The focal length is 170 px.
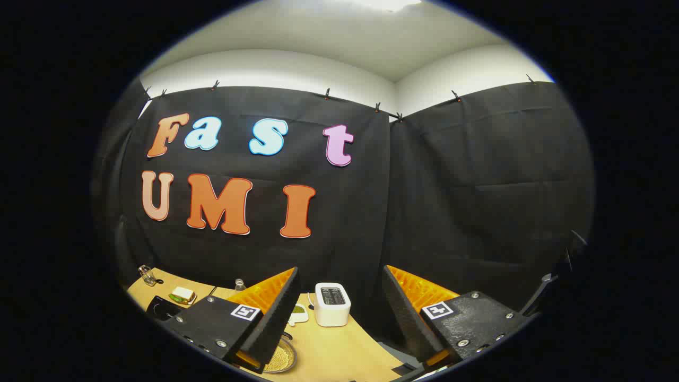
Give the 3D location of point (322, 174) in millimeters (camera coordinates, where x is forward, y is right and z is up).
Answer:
(900, -96, 127)

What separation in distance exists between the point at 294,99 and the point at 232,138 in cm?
44.9

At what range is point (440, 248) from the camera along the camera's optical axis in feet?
2.247

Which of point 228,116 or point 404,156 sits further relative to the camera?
point 404,156

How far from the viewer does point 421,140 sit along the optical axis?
0.915 m

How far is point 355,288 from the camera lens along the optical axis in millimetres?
957

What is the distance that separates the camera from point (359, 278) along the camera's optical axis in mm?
970

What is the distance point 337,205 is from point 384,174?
40.3 cm

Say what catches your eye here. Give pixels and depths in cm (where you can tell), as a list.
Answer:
- white toaster [331, 303]: 47.6 cm
- white dish [298, 315]: 51.1 cm
- round metal pot [282, 358]
- small bottle [240, 285]: 46.1 cm
- green-filled sandwich [182, 295]

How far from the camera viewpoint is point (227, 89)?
0.659 metres

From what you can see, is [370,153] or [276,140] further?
[370,153]

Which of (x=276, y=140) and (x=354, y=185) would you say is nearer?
(x=276, y=140)

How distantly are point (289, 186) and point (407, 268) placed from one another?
2.676 feet

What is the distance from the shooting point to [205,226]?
624 mm

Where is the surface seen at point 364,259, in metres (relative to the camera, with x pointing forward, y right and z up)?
(0.985, 0.150, -0.458)

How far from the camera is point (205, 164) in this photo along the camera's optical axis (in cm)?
63.5

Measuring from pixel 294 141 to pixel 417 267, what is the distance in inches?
39.74

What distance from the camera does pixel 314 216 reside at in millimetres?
869
